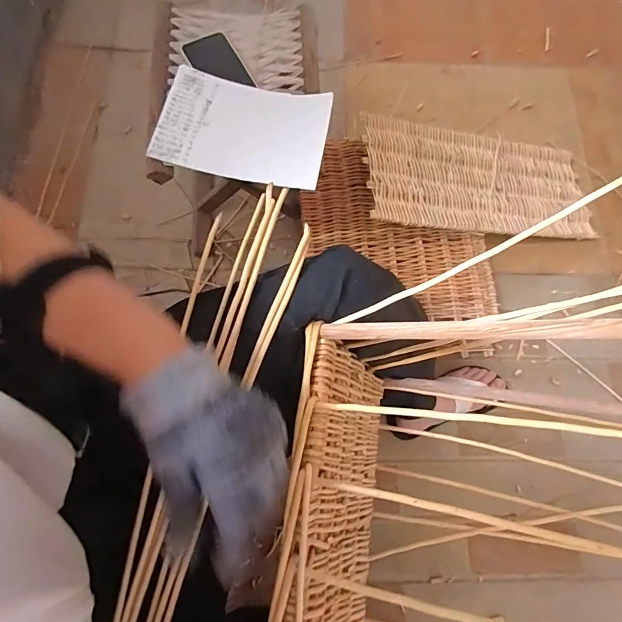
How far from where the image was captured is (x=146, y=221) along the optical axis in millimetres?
854

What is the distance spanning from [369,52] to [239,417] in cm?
108.4

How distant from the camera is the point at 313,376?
1.204ft

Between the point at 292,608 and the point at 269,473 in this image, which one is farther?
the point at 292,608

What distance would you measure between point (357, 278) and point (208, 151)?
321 mm

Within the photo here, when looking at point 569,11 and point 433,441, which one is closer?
point 433,441

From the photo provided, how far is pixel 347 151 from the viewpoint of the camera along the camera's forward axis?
2.693ft

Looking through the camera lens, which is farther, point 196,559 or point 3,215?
point 196,559

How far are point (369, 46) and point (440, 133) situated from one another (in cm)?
39.7

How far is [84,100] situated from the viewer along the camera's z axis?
0.91 metres

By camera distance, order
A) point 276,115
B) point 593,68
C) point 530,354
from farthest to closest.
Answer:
1. point 593,68
2. point 530,354
3. point 276,115

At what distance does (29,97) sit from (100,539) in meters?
0.99

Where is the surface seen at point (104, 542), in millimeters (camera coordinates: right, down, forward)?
(-167, 187, 312)

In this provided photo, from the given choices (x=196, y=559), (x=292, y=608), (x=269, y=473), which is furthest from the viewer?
(x=196, y=559)

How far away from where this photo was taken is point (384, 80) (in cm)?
94.2

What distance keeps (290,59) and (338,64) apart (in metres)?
0.44

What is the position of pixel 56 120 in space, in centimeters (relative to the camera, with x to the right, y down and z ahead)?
(-58.0, -43.6, 88.0)

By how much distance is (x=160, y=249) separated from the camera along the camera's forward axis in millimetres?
834

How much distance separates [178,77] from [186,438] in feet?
1.86

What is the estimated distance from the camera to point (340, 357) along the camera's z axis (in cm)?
42.2

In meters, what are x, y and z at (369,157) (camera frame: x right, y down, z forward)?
(0.111, -0.292, 0.735)

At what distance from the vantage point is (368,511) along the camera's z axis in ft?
1.65

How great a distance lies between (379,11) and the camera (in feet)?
3.36
